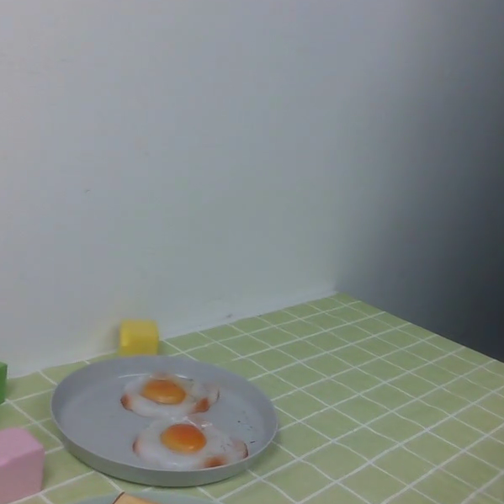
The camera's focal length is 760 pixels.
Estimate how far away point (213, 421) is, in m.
0.69
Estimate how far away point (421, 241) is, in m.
1.17
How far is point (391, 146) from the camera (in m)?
1.03
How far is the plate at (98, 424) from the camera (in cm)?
65.7
